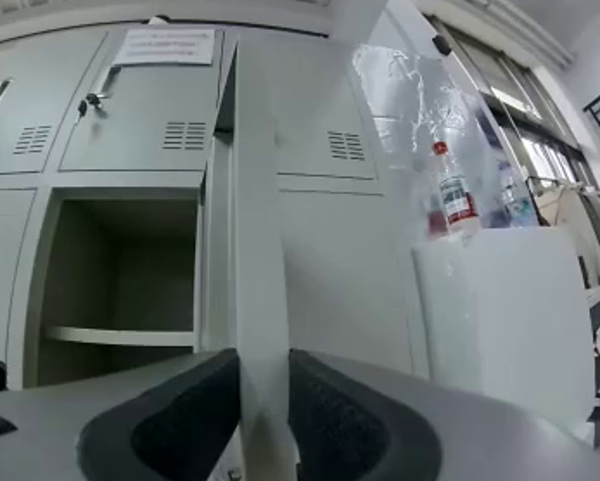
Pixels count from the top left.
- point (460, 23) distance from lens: 3041 millimeters
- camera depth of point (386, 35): 1600 millimeters
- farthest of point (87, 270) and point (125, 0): point (125, 0)
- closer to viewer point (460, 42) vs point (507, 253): point (507, 253)
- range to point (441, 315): 415 millimeters
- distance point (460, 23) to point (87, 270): 5237 millimeters
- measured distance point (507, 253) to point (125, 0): 1946 millimeters
